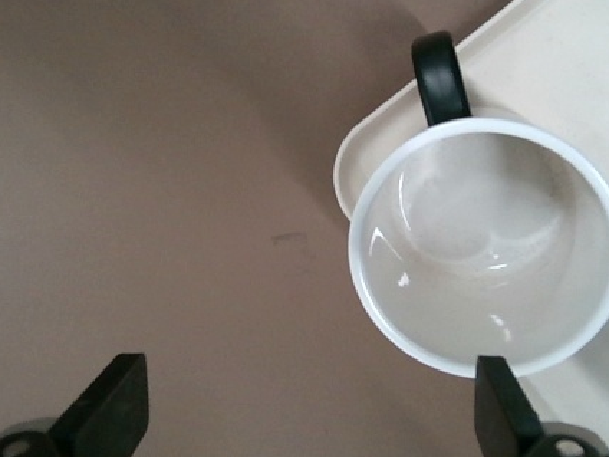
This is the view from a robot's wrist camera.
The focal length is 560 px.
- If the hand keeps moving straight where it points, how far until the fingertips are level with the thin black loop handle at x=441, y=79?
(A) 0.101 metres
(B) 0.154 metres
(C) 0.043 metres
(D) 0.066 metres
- (C)
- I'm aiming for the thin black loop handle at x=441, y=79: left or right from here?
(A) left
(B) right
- (B)
